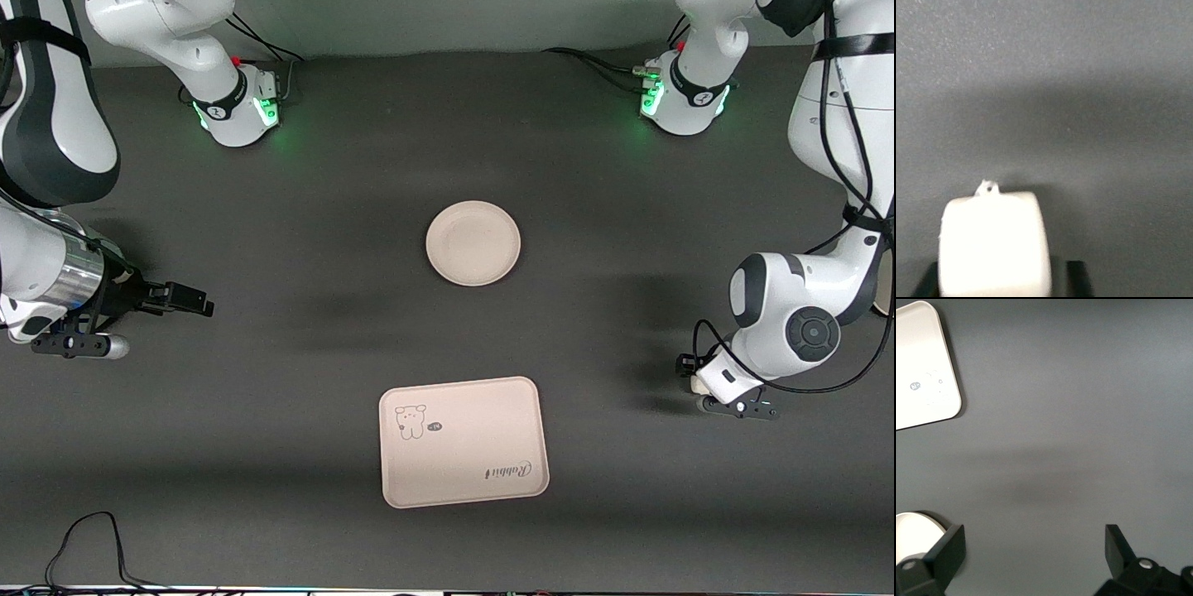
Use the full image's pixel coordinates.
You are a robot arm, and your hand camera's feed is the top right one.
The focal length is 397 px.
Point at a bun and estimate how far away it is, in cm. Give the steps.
Location: (995, 293)
Endpoints: (939, 285), (1051, 277)
Size in the image = √((1051 − 939)² + (285 − 277)²) = 112 px
Physical size ≈ 3.4 cm
Depth = focal length × physical size / size in the image = 397 × 3.4 / 112 = 12.1 cm
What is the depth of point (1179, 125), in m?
0.159
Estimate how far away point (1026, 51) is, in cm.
15.2
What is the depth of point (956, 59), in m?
0.152
